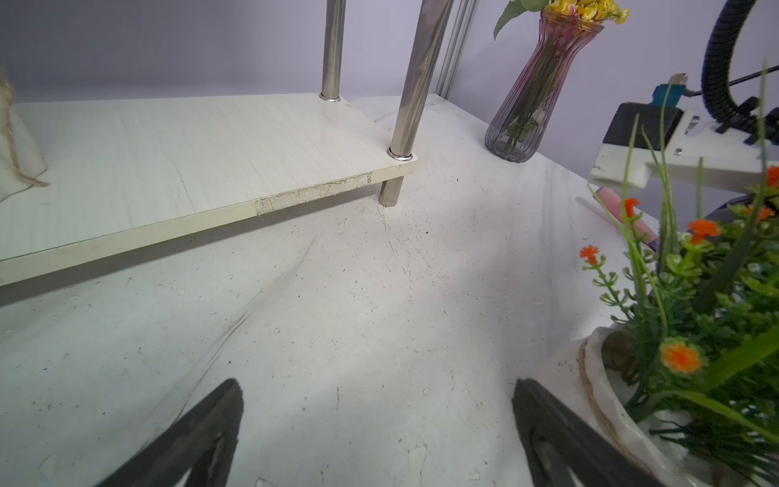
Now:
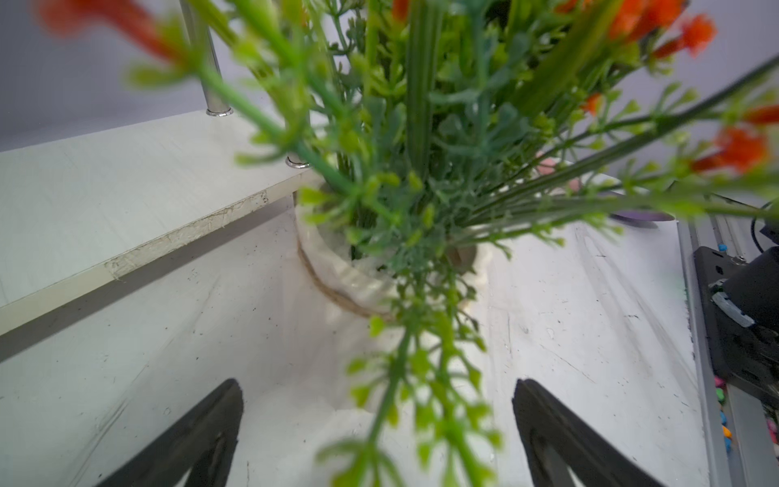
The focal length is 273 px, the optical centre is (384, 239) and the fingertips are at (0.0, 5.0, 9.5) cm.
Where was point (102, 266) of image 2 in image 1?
[254, 203]
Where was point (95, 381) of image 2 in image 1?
[224, 292]
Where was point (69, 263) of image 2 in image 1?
[233, 194]
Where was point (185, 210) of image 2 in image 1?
[310, 174]
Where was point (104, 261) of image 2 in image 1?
[256, 199]
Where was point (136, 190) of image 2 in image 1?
[273, 150]
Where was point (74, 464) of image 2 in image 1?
[211, 348]
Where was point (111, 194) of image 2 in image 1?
[255, 148]
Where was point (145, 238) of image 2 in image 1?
[283, 189]
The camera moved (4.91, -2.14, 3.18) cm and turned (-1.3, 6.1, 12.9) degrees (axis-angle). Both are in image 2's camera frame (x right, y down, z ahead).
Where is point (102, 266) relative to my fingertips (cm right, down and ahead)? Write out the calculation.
Match in image 1: (254, 203)
Lens distortion: small
With the camera's turn undone = (254, 203) rotated by (1.3, -6.1, -12.9) degrees = (210, 230)
Disparity in x = 210 - 102 = 108 px
Pixels from centre = 210 - 384 = -174 px
Depth = (focal length × move right - pixels from centre × move ahead) / disparity = (273 × 4.91 - (-174) × 3.18) / 108 = (1340.43 - (-553.32)) / 108 = 1893.75 / 108 = 17.5 cm
Right of the camera = (x - centre x) × depth / focal length = (102 - 384) × 17.5 / 273 = -18.1 cm
Down from the camera = (y - centre y) × depth / focal length = (266 - 239) × 17.5 / 273 = 1.7 cm
From the fingertips = (right, down, depth) - fingertips = (-18.1, 1.7, 17.5) - (0.0, 5.0, 9.5) = (-18.1, -3.3, 8.0) cm
Between the fingers? no
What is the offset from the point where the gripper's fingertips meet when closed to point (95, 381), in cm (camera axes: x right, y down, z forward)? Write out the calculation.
Match in image 1: (224, 292)
Lens distortion: small
With the camera's turn undone = (224, 292) rotated by (1.3, -6.1, -12.9) degrees = (200, 329)
Disparity in x = 200 - 95 = 105 px
Pixels from centre = 200 - 384 = -184 px
Depth = (focal length × move right - pixels from centre × move ahead) / disparity = (273 × 4.91 - (-184) × 3.18) / 105 = (1340.43 - (-585.12)) / 105 = 1925.55 / 105 = 18.3 cm
Right of the camera ≈ -19.5 cm
Down from the camera ≈ 8.9 cm
From the fingertips = (right, down, depth) - fingertips = (-19.5, 8.9, 18.3) - (0.0, 5.0, 9.5) = (-19.5, 3.9, 8.8) cm
Between the fingers? no
